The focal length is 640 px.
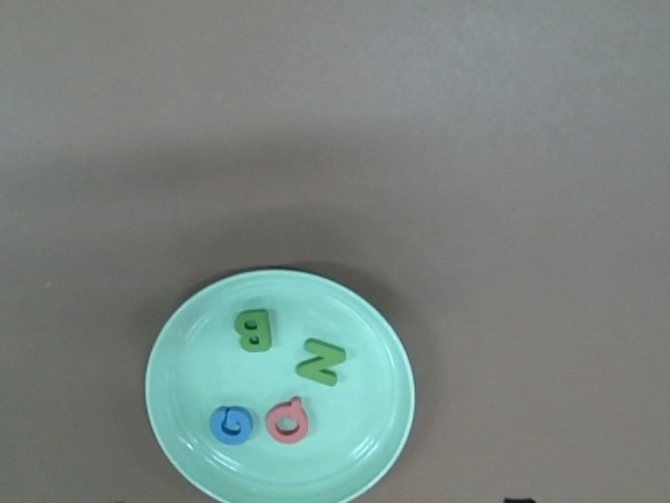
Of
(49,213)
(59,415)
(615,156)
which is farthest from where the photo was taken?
(59,415)

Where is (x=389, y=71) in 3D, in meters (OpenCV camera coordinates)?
(0.037, -0.122, 0.436)

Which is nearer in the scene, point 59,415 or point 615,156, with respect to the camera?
point 615,156

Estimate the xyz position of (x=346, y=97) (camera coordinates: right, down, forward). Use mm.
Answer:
(8, -105, 441)

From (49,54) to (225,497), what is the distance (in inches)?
13.65

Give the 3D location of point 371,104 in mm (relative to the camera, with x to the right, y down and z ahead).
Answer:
(25, -101, 441)

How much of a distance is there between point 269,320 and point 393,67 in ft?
0.66

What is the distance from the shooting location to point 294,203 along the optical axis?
45.9cm

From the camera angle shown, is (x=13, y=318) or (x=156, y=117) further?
(x=13, y=318)

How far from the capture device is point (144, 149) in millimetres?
456

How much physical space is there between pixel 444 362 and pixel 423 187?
0.14m

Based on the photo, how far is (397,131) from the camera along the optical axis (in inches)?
17.49

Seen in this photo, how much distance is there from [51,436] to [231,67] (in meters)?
0.32

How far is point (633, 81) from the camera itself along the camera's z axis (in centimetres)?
42.8

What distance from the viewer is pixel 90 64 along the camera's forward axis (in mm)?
446

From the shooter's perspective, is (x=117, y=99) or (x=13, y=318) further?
(x=13, y=318)

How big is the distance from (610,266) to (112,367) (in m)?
0.38

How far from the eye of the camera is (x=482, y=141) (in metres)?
0.44

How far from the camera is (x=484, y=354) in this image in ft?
1.56

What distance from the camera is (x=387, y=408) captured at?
48.1 cm

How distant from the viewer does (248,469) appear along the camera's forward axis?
1.638ft

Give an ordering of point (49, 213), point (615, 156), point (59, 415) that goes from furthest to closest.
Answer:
point (59, 415)
point (49, 213)
point (615, 156)

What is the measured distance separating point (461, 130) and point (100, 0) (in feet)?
0.85
